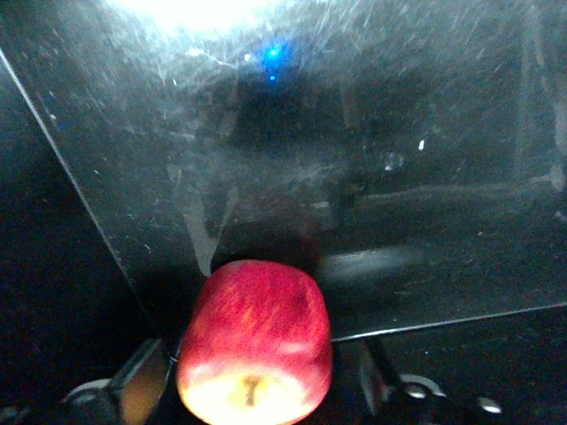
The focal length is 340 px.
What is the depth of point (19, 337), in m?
0.132
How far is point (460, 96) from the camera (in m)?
0.144
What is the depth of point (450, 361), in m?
0.195
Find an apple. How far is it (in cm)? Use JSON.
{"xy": [254, 363], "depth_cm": 13.5}
